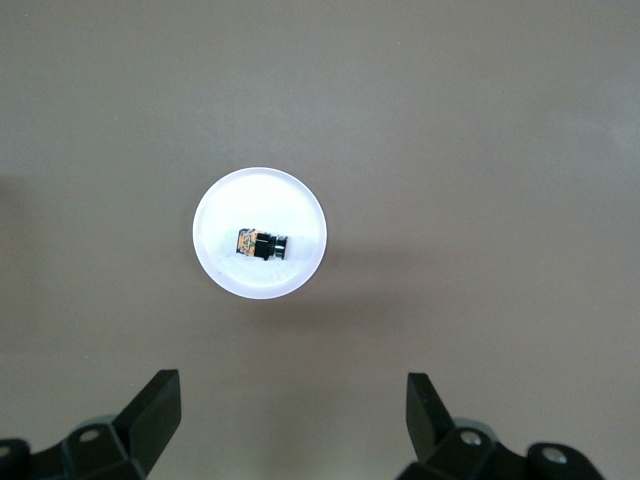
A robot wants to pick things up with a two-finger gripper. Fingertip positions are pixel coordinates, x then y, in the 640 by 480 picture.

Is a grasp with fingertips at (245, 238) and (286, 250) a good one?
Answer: No

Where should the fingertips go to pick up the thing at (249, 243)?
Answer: [[259, 262], [266, 225]]

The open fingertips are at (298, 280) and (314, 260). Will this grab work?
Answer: No

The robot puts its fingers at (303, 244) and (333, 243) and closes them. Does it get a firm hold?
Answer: Yes

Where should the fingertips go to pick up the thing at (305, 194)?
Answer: [[296, 262], [316, 278]]

